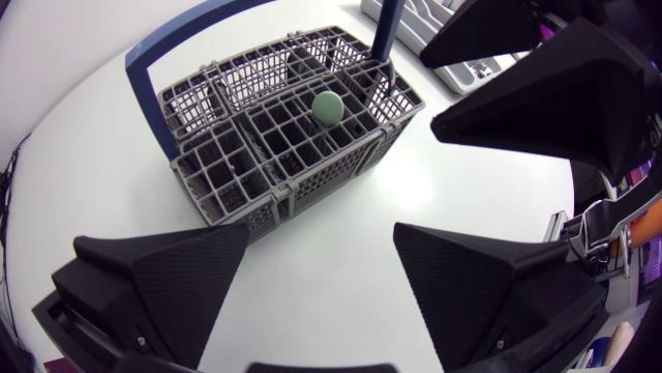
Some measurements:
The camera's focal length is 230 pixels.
From the camera's viewpoint, is point <421, 52> closer in than point <224, 141>? (yes/no) -> yes
Which has the larger distance to the camera, point <264, 275> or point <420, 127>? -> point <420, 127>
Tell me the distance between the camera and point <258, 242>. I need it in inches. -> 9.7 in
If I'm looking through this camera, how far away is point <433, 323> in inches? -> 2.8 in
Depth estimate for point <499, 170>, please. I need it in inches. -> 13.3 in
